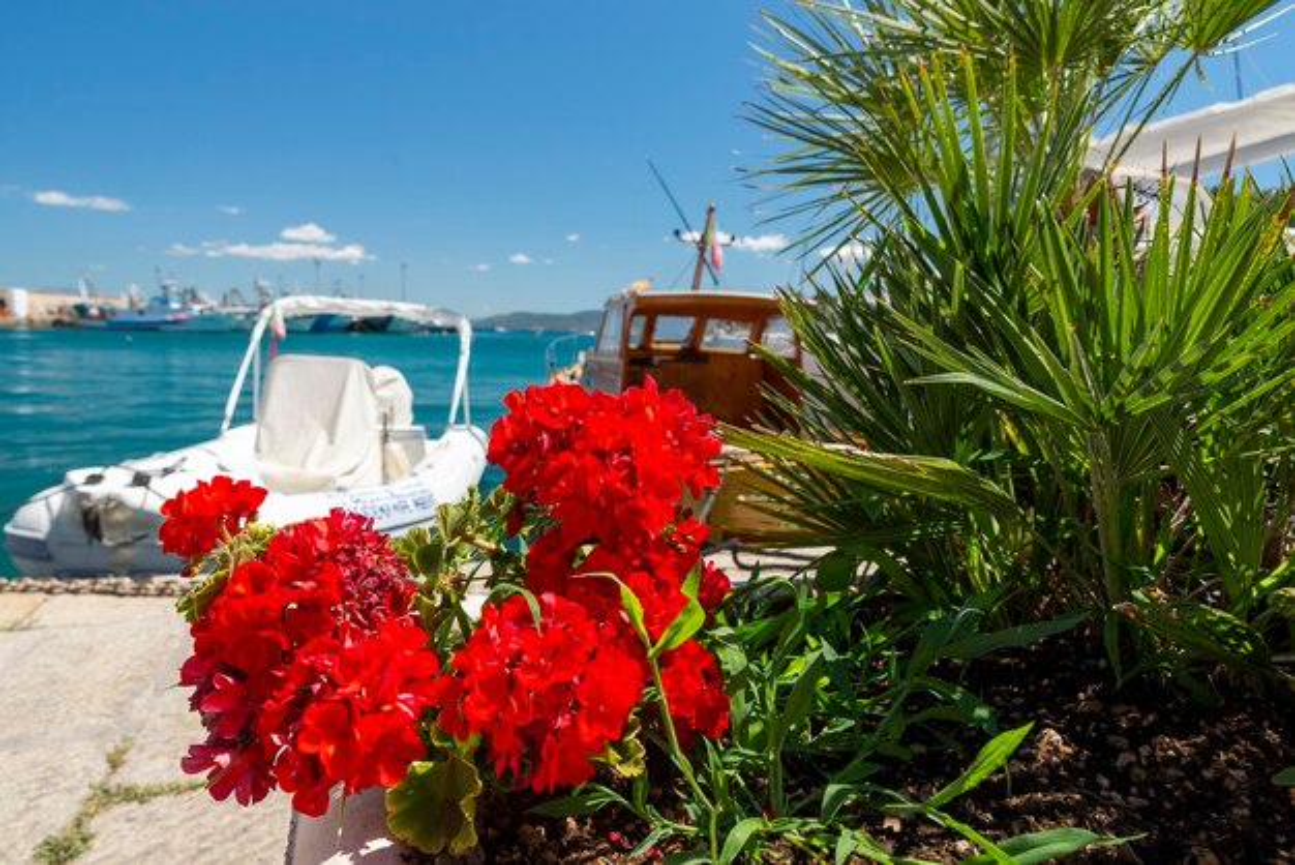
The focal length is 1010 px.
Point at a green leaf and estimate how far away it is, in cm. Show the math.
Location: (983, 764)
Edge pixels: (931, 808), (1033, 725)
Size in the image = √((1033 − 931)² + (808 − 725)²) = 132 px
Physical size ≈ 7.8 cm
Distance from the camera = focal length × physical size ÷ size in the image = 1010 × 7.8 ÷ 132 = 59.7 cm
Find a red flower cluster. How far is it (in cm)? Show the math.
Location: (569, 563)
Edge pixels: (545, 787), (631, 390)
Size in the image = √((631 − 545)² + (787 − 390)²) = 406 px
Physical size ≈ 26.4 cm
Distance from the camera = focal length × physical size ÷ size in the image = 1010 × 26.4 ÷ 406 = 65.7 cm
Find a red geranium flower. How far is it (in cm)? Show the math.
Location: (207, 516)
Edge pixels: (162, 541), (259, 487)
Size in the image = √((259 − 162)² + (541 − 487)²) = 111 px
Physical size ≈ 7.5 cm
Distance from the camera = focal length × physical size ÷ size in the image = 1010 × 7.5 ÷ 111 = 68.2 cm
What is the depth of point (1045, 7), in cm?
100.3
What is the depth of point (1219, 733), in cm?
69.1
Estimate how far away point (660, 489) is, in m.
0.656
